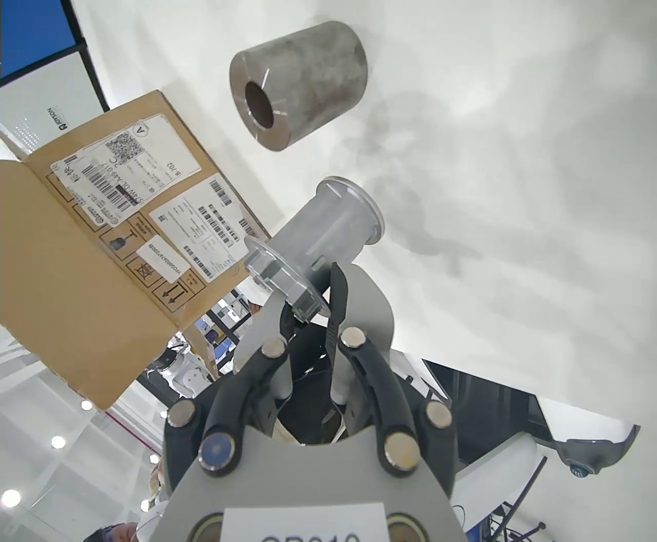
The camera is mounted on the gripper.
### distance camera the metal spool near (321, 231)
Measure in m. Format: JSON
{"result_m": 0.122}

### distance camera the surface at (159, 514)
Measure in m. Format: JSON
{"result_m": 0.511}

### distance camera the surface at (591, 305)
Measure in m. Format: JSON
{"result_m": 0.105}

